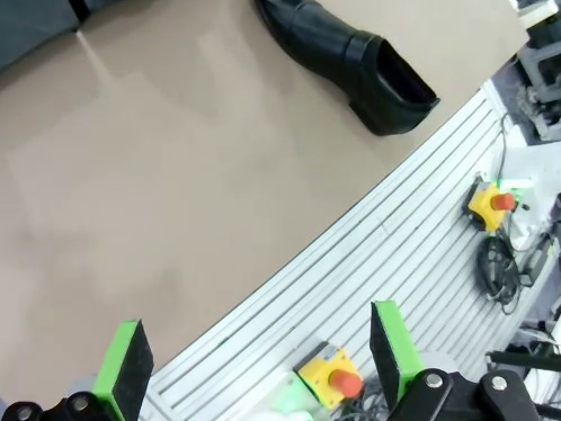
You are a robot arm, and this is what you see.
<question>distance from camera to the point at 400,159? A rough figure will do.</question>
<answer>Approx. 57cm</answer>
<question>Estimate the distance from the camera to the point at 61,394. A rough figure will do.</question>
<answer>Approx. 36cm</answer>
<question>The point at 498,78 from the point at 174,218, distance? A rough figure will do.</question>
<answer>Approx. 236cm</answer>
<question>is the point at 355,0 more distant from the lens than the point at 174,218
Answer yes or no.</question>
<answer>Yes</answer>
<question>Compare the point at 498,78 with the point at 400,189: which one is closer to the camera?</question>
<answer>The point at 400,189</answer>
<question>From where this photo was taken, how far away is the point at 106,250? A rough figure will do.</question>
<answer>Approx. 40cm</answer>
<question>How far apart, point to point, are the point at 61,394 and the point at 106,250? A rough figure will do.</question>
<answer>Approx. 17cm</answer>
